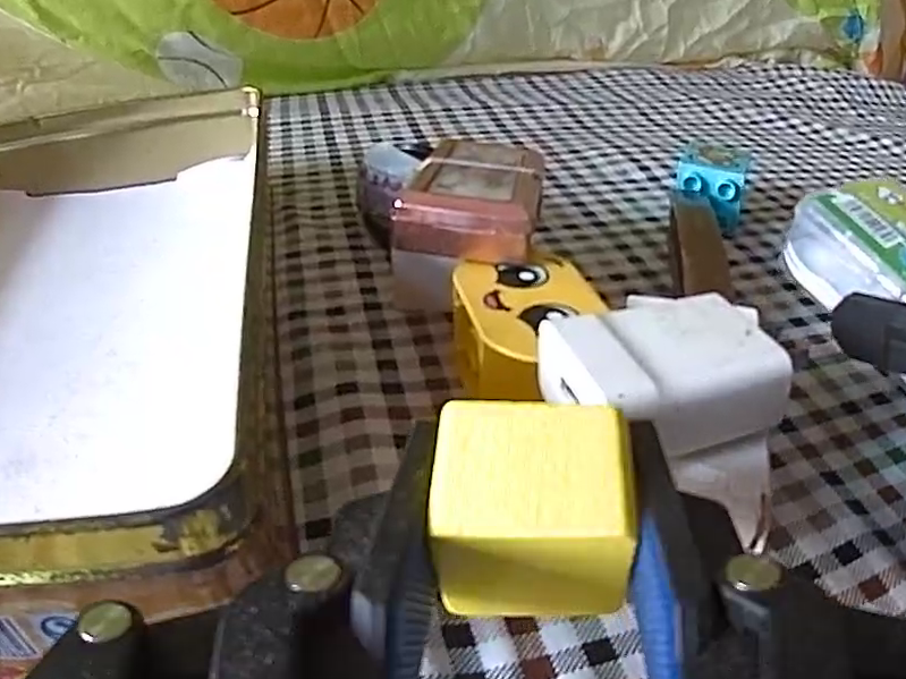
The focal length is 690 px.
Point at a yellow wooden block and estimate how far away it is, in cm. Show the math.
Pixel: (528, 518)
Edge pixels: (429, 508), (634, 508)
Size in pixels = 634 - 429 = 205 px
Actual size ~ 2.9 cm
Depth = focal length * actual size / size in pixels = 690 * 2.9 / 205 = 9.8 cm
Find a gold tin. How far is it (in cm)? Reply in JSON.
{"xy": [132, 553], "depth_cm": 8.8}
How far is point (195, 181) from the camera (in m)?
0.326
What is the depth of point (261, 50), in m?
0.455
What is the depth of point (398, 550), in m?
0.082
